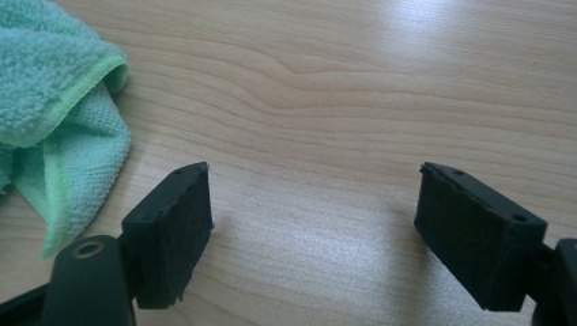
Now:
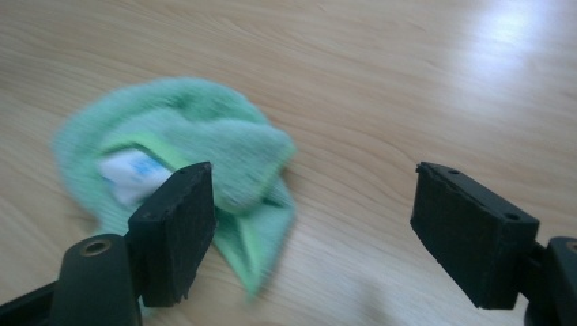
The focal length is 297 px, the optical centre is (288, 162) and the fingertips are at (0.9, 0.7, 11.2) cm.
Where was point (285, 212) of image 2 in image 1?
[115, 141]
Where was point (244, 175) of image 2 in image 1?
[24, 91]
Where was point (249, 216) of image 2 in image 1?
[58, 149]
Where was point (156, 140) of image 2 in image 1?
out of view
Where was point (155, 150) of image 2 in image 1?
out of view
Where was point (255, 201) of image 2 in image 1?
[47, 125]
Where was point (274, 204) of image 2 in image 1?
[96, 132]
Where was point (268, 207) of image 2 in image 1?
[87, 136]
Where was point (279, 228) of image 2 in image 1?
[108, 162]
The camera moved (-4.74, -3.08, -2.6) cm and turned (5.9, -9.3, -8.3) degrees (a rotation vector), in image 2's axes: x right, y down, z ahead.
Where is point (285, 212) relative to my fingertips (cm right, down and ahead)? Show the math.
Same point in image 1: (115, 141)
Lens distortion: small
Without the rotation = (115, 141) rotated by (-5.9, 9.3, 8.3) degrees = (177, 153)
Disparity in x = 177 − 285 = -108 px
Pixels from centre = 177 − 288 = -111 px
Depth = (focal length × move right − pixels from centre × move ahead) / disparity = (297 × (-4.74) − (-111) × (-2.6)) / (-108) = (-1407.78 − 288.6) / (-108) = -1696.38 / (-108) = 15.7 cm
Right of the camera = (x − centre x) × depth / focal length = (285 − 288) × 15.7 / 297 = -0.2 cm
Down from the camera = (y − centre y) × depth / focal length = (212 − 162) × 15.7 / 297 = 2.6 cm
Offset = (right, down, depth) − fingertips = (-0.2, 2.6, 15.7) − (0.9, 0.7, 11.2) = (-1.1, 1.9, 4.5) cm
Would closing now pinch that exact spot? no
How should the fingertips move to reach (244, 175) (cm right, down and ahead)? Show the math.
Same point in image 1: (24, 91)
Lens distortion: small
Without the rotation = (24, 91) rotated by (-5.9, 9.3, 8.3) degrees = (113, 100)
Disparity in x = 113 − 244 = -131 px
Pixels from centre = 113 − 288 = -175 px
Depth = (focal length × move right − pixels from centre × move ahead) / disparity = (297 × (-4.74) − (-175) × (-2.6)) / (-131) = (-1407.78 − 455) / (-131) = -1862.78 / (-131) = 14.2 cm
Right of the camera = (x − centre x) × depth / focal length = (244 − 288) × 14.2 / 297 = -2.1 cm
Down from the camera = (y − centre y) × depth / focal length = (175 − 162) × 14.2 / 297 = 0.6 cm
Offset = (right, down, depth) − fingertips = (-2.1, 0.6, 14.2) − (0.9, 0.7, 11.2) = (-3.0, -0.1, 3.0) cm
Would closing now pinch that exact spot? no
